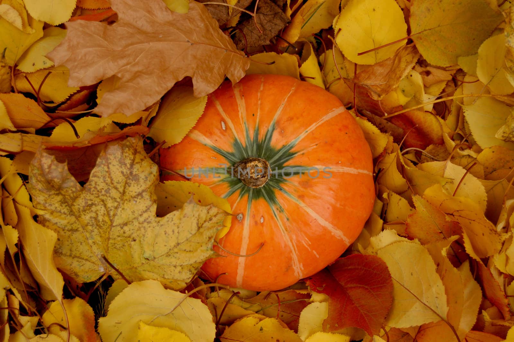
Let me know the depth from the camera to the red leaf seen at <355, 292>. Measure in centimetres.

55.2

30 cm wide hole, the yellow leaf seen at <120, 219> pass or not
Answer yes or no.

yes

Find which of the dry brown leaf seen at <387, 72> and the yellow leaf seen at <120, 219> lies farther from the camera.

dry brown leaf

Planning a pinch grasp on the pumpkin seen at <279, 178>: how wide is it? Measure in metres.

0.172

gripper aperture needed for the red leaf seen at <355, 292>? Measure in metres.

0.066

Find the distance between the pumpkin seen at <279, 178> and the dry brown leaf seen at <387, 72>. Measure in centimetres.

15.0

